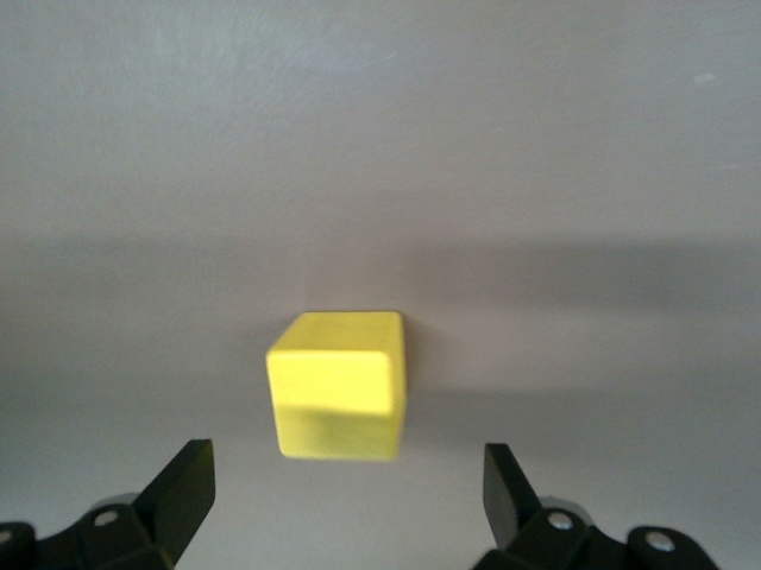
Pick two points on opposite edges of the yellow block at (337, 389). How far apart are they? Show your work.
Actual size ~ 6.6 cm
Endpoints: (337, 311), (337, 460)
Apparent size = 460 - 311 = 149 px
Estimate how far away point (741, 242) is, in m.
0.188
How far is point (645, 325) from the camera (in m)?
0.203
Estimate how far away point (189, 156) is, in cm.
21.0
